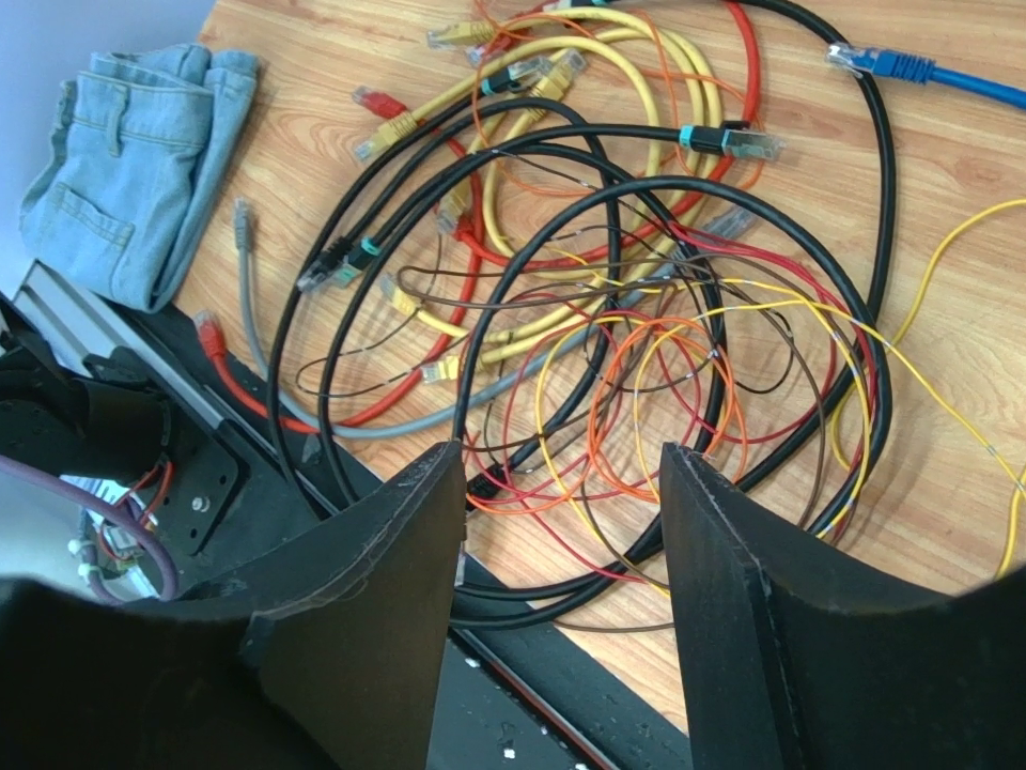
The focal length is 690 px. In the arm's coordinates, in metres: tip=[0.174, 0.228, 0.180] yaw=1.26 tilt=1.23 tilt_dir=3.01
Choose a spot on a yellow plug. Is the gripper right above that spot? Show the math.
Yellow plug: at (401, 124)
Spot straight below the gripper: (743, 527)
Offset right in the image: about -0.189 m
Offset up in the image: about 0.257 m
Image right, in the arm's axes = (cos(yaw), sin(yaw)) = (cos(1.26), sin(1.26)) = (0.306, 0.952)
Image up, in the arm's axes = (-sin(yaw), cos(yaw)) = (-0.952, 0.306)
Move = offset right * image right + offset up * image up = -0.189 * (0.306, 0.952) + 0.257 * (-0.952, 0.306) = (-0.302, -0.101) m
Goal = tip + move = (0.174, 0.228) + (-0.302, -0.101) = (-0.128, 0.127) m
Length of the move = sqrt((-0.302)^2 + (-0.101)^2) = 0.318 m
Lined up (within 0.02 m)? 0.318 >= 0.02, so no
